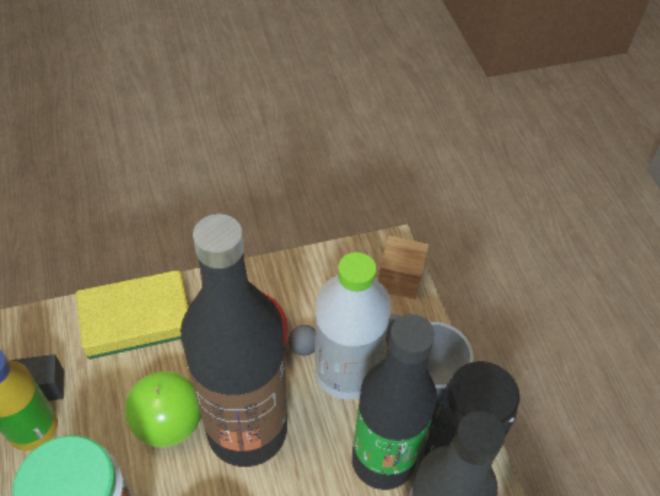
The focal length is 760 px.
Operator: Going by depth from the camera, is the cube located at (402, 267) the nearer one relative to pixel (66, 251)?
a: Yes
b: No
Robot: a: Yes
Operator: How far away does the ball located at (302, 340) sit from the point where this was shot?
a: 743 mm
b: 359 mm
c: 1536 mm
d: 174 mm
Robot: a: 743 mm
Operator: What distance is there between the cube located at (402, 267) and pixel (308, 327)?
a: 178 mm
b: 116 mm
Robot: b: 116 mm
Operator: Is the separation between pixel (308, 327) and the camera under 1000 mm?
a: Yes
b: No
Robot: a: Yes
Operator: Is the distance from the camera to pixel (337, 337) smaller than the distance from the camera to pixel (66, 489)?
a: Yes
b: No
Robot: b: No
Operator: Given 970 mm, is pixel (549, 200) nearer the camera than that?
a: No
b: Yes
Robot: a: No
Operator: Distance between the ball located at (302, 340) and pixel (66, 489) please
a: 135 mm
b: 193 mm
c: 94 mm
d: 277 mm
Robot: d: 277 mm
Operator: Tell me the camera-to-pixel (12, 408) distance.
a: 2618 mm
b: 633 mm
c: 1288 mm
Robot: b: 633 mm
